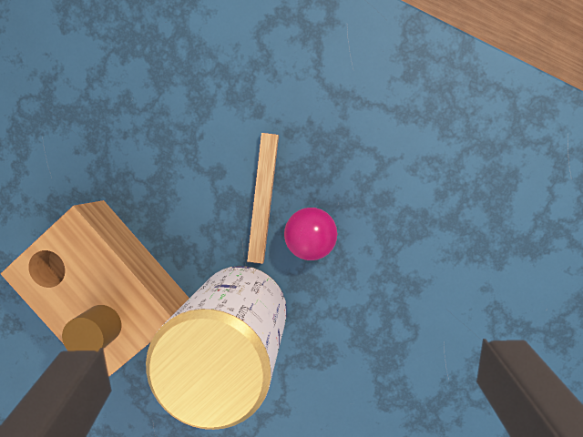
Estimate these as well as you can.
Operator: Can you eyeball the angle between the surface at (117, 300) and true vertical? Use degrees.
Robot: 90°
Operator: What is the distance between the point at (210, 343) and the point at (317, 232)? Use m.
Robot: 0.11 metres
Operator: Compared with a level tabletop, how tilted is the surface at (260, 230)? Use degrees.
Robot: 0°
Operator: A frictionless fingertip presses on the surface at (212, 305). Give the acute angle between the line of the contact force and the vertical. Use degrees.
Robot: 89°
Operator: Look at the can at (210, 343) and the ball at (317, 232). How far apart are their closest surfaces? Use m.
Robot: 0.03 metres
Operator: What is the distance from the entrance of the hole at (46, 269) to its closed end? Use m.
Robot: 0.02 metres
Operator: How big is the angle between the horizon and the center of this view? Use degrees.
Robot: 81°
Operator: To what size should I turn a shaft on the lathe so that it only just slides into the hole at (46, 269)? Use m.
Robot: 0.03 metres
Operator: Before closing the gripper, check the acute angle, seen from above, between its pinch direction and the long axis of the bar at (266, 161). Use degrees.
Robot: 82°
